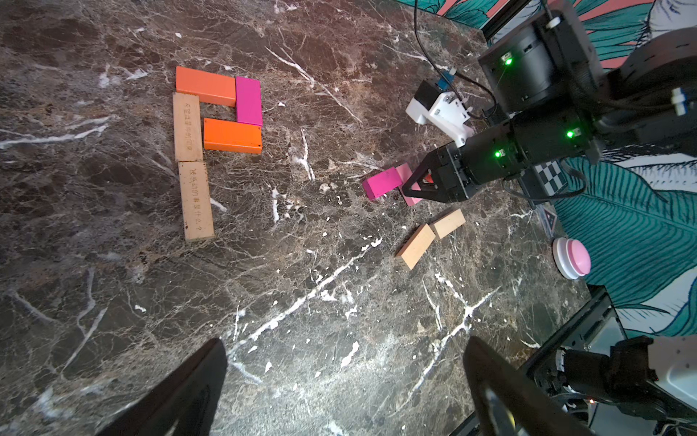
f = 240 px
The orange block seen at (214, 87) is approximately 3.4 cm in width.
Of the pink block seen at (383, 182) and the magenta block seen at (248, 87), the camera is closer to the magenta block.
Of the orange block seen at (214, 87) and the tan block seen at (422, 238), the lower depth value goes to the orange block.
